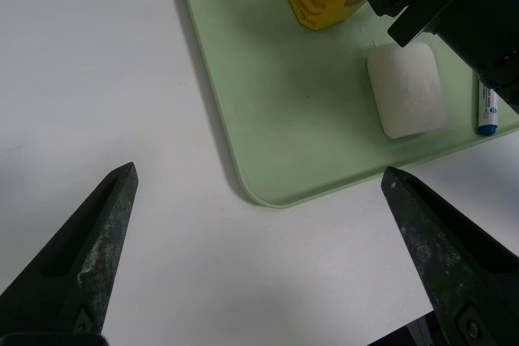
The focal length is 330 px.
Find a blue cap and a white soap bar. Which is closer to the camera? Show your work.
Blue cap: pixel (487, 130), depth ≈ 34.3 cm
White soap bar: pixel (406, 90), depth ≈ 29.4 cm
Depths: 29.4 < 34.3
Closer: white soap bar
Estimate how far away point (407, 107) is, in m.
0.292
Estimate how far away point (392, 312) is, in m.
0.302
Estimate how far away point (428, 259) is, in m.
0.098
